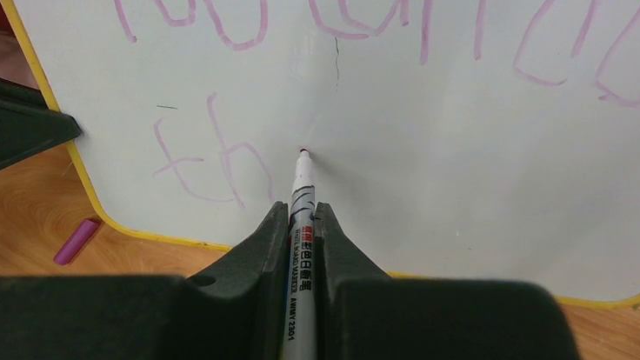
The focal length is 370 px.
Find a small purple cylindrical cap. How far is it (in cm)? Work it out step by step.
Position in the image: (86, 229)
Endpoints: (59, 264), (92, 221)
Size in the image = √((92 - 59)² + (264 - 221)²) = 54 px
True size ≈ 4.1 cm
Distance = focal length · true size / size in the image = 370 · 4.1 / 54 = 28.1 cm
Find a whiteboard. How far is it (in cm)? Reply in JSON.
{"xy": [476, 79], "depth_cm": 15.6}
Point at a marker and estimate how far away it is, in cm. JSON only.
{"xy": [303, 343], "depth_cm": 7.9}
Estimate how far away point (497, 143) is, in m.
0.171
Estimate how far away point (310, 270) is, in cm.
10.1
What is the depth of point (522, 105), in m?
0.158
